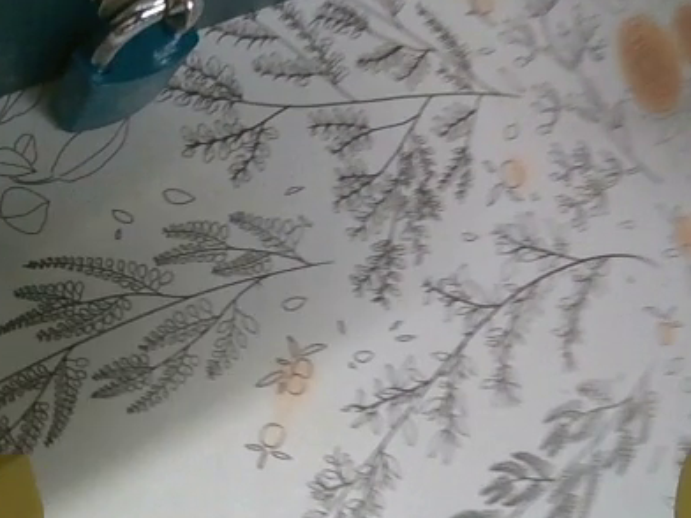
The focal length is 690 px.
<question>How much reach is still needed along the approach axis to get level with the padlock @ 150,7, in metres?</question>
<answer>About 0.043 metres</answer>
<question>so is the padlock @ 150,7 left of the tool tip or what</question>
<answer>Yes</answer>
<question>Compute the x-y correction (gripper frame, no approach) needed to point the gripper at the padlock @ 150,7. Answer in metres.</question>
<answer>0.033 metres left; 0.056 metres up</answer>
